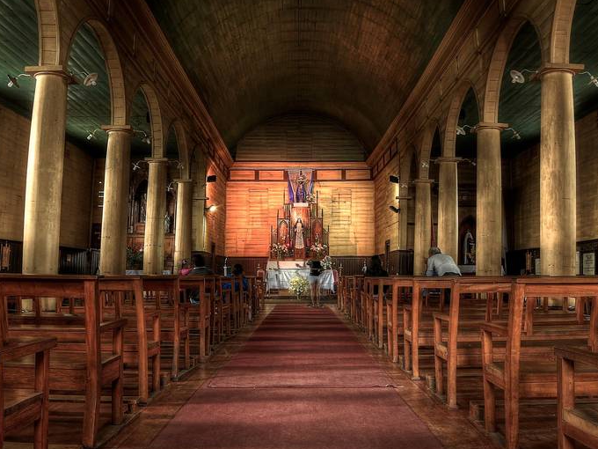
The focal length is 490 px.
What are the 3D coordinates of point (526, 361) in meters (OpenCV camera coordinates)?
(1.27, 0.77, 2.77)

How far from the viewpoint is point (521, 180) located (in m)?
18.5

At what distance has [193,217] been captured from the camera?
55.8 feet

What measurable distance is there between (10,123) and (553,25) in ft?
43.0

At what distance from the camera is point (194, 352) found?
18.1ft

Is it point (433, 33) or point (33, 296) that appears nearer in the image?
point (33, 296)

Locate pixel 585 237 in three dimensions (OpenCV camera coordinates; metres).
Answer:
(8.20, 0.37, 14.27)

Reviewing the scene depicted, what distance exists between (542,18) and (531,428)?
656 centimetres

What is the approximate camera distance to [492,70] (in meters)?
9.27

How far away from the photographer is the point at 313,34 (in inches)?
592

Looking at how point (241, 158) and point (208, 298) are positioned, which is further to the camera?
point (241, 158)

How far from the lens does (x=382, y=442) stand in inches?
103

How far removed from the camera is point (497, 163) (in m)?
9.44

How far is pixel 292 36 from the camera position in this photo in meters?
15.1

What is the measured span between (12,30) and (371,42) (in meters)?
8.80

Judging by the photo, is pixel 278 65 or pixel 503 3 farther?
pixel 278 65

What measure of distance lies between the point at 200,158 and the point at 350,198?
795cm

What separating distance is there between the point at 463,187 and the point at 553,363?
17.6 m

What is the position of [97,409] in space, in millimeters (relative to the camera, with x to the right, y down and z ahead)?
(-1032, 945, 2472)

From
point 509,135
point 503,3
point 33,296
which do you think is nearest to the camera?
point 33,296

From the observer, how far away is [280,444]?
257 centimetres

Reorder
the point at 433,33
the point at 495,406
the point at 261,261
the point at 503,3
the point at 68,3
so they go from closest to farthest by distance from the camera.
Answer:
the point at 495,406, the point at 68,3, the point at 503,3, the point at 433,33, the point at 261,261

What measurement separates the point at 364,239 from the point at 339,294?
31.9 feet
